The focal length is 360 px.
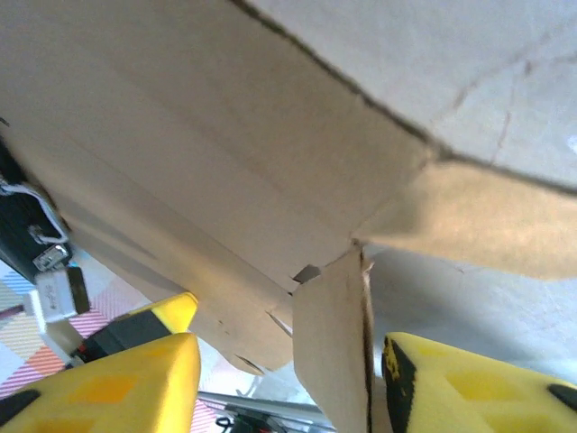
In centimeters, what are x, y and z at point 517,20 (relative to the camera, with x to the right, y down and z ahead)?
(5.6, -4.8, 8.5)

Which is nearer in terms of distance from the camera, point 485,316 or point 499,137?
point 499,137

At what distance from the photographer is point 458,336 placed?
0.175 meters

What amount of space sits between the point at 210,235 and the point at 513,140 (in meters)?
0.193

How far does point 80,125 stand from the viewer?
24.7 cm

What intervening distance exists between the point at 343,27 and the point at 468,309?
5.11 inches

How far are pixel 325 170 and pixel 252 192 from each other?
0.052m

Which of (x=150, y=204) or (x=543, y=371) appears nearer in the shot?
(x=543, y=371)

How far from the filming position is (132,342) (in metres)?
0.267

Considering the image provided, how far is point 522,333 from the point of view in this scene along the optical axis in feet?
0.494

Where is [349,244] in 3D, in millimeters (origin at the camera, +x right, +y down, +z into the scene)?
(32, 13, 174)

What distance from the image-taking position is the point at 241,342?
382 millimetres

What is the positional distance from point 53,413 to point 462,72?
0.404 ft

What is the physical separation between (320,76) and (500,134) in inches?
2.36

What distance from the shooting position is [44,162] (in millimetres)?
341

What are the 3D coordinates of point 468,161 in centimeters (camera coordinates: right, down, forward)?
(5.9, -1.8, 11.4)

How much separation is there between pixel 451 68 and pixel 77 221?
0.436m

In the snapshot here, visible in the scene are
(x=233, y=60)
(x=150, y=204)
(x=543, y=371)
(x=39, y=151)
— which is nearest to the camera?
(x=233, y=60)

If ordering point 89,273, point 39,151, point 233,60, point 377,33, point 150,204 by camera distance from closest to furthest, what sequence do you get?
1. point 377,33
2. point 233,60
3. point 150,204
4. point 39,151
5. point 89,273

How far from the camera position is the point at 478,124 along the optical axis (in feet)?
0.343

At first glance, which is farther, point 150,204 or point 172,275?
point 172,275

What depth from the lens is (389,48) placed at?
4.10 inches

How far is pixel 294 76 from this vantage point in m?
0.128
